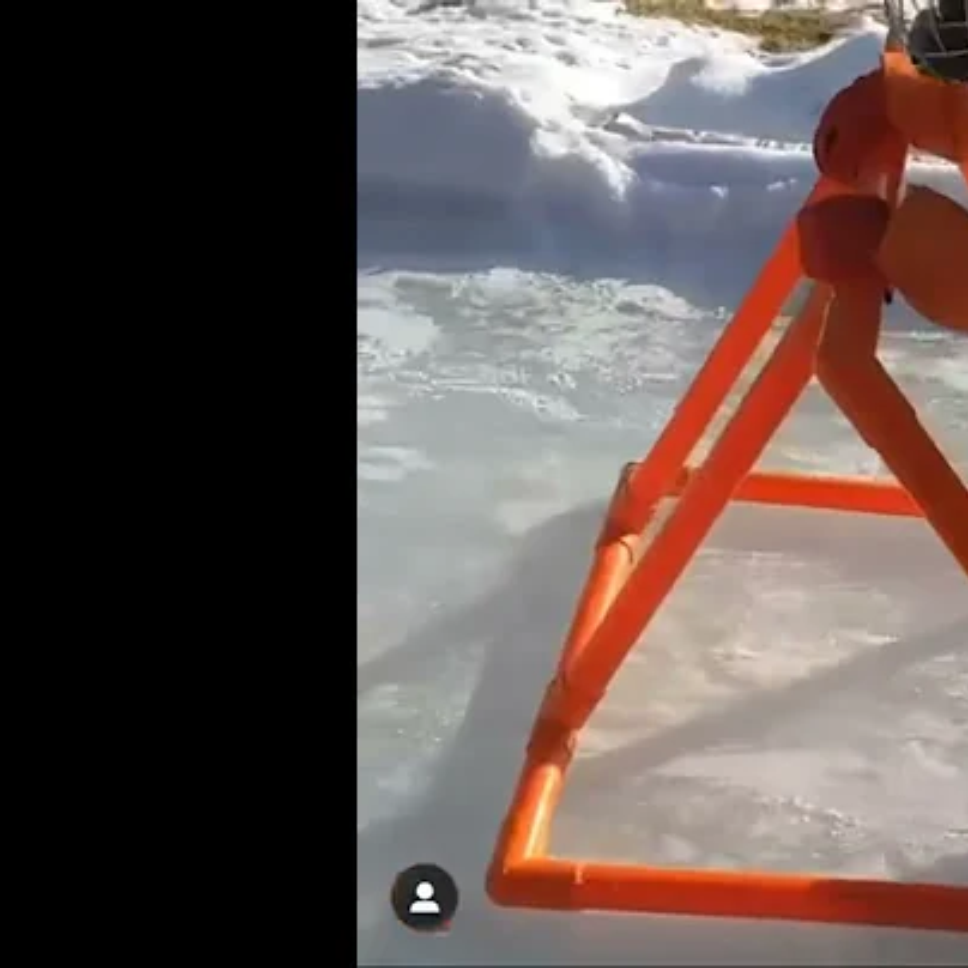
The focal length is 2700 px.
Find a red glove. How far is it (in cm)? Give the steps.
Position in the image: (854, 130)
Endpoints: (837, 180), (878, 68)
Span in pixels = √((878 - 837)² + (180 - 68)²) = 119 px
True span ≈ 10.8 cm
Distance = focal length · true span / span in pixels = 2700 · 10.8 / 119 = 245.0 cm
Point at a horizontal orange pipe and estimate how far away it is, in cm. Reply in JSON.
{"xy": [861, 902], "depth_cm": 230.0}
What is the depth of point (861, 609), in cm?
279.5
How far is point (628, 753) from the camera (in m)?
2.55
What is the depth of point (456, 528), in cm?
290.1
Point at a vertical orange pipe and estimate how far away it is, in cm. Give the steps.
Position in the image: (715, 377)
Endpoints: (624, 528), (832, 185)
Span in pixels = √((832 - 624)² + (528 - 185)²) = 401 px
True span ≈ 39.4 cm
Distance = focal length · true span / span in pixels = 2700 · 39.4 / 401 = 265.3 cm
